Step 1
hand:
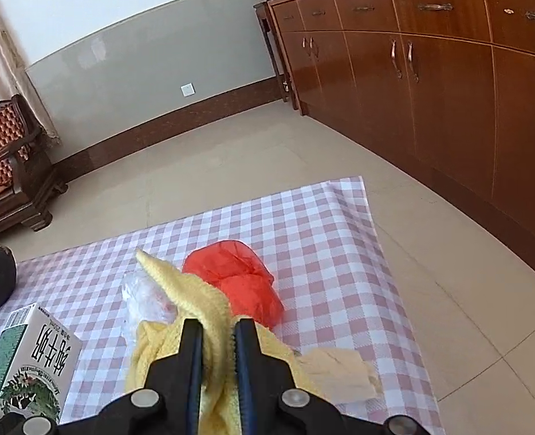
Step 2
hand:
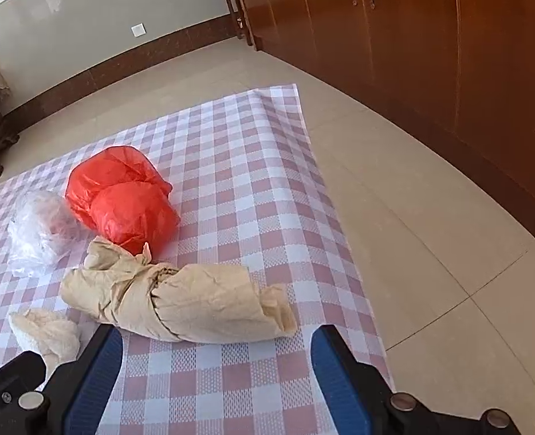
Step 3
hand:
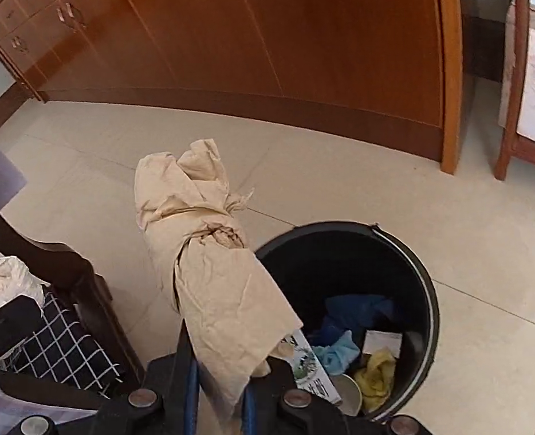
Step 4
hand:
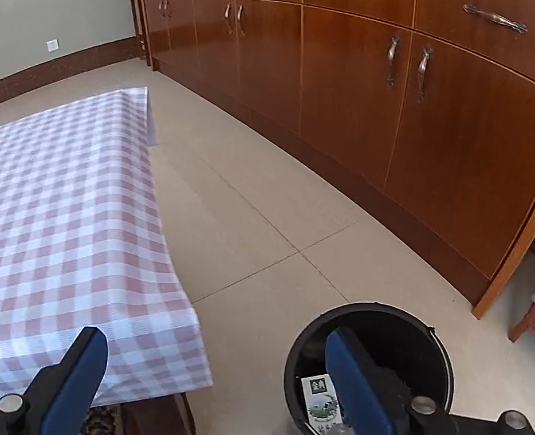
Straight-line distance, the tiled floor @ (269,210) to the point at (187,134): 60.5 centimetres.
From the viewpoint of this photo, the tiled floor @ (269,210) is 104.6 centimetres away.
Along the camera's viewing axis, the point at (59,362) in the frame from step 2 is 16.1 centimetres out.
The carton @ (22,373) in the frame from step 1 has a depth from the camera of 16.3 centimetres.
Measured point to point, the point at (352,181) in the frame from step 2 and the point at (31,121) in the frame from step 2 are 239.2 centimetres apart.
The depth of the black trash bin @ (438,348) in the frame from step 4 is 44.3 centimetres.
